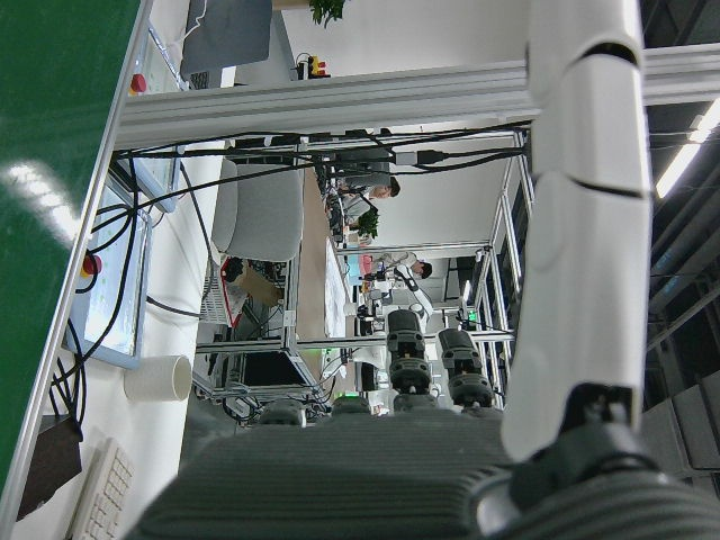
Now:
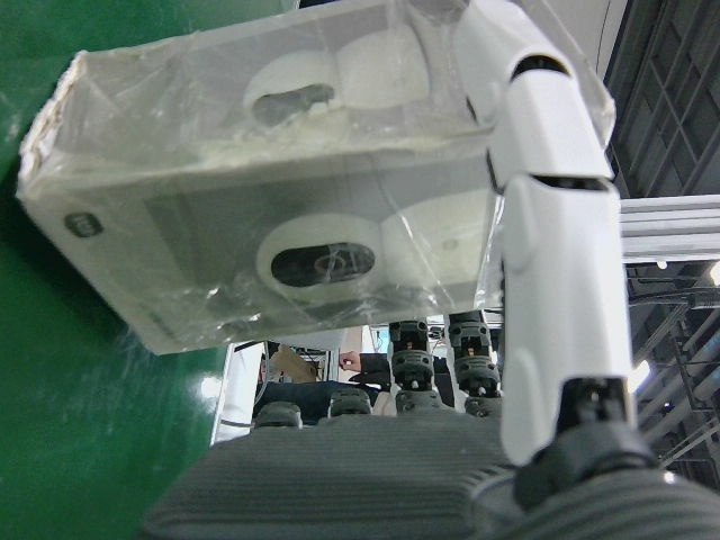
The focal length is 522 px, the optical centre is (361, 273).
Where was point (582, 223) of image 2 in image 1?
moved
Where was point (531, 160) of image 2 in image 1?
moved
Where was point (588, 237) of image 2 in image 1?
moved
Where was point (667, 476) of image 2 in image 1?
on the gripper
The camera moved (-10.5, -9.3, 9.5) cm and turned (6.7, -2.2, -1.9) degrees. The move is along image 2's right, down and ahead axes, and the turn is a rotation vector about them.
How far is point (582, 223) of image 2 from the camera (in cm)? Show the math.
Same point in image 1: it moved, so can't triangulate
Depth by eye: about 8.8 cm
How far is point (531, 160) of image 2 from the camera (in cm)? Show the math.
Same point in image 1: it moved, so can't triangulate
Depth by eye: about 9.2 cm
